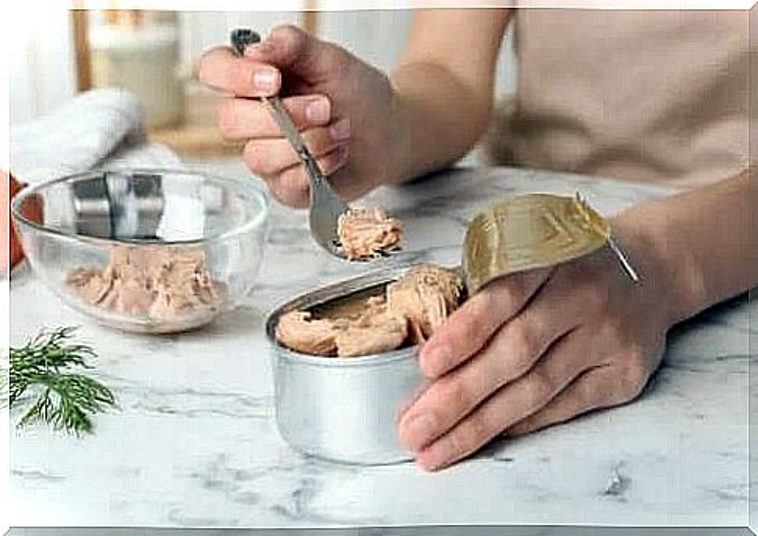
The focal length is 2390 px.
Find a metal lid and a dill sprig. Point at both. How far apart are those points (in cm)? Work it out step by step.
Metal lid: at (529, 236), depth ≈ 117.4 cm
Dill sprig: at (57, 382), depth ≈ 126.5 cm
Difference in the image plane ≈ 25.5 cm
Depth difference = 126.5 - 117.4 = 9.1 cm
Straight-line distance = √(difference in the image plane² + depth difference²) = √(25.5² + 9.1²) = 27.1 cm
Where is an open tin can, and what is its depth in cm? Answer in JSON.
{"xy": [394, 378], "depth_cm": 116.8}
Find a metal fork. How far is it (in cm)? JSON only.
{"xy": [316, 177], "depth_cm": 136.9}
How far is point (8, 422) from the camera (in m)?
1.24
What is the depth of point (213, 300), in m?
1.33
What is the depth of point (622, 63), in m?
1.66
